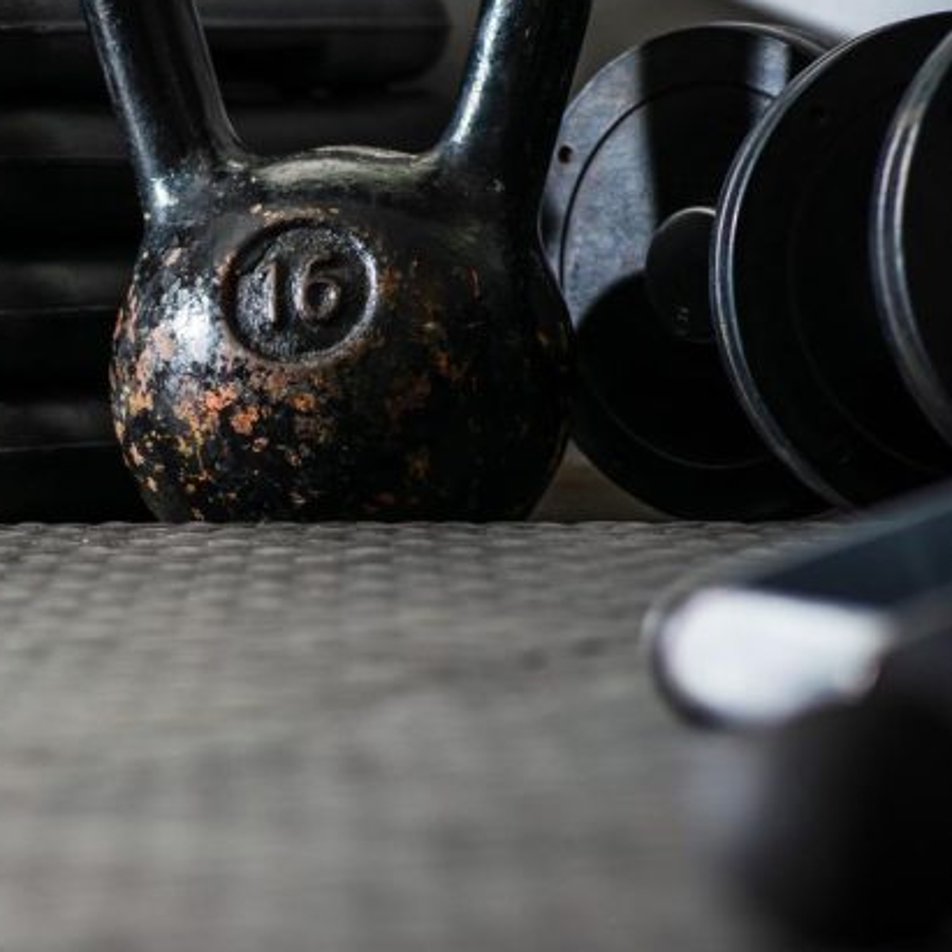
I'm curious how long the black weight plate seen at (663, 265) is. [m] Roughly is fine. 0.2 m.
What is the direct line distance between the black weight plate seen at (663, 265) and the black kettlebell seen at (341, 239)? [m] Roughly is fine. 0.2 m.
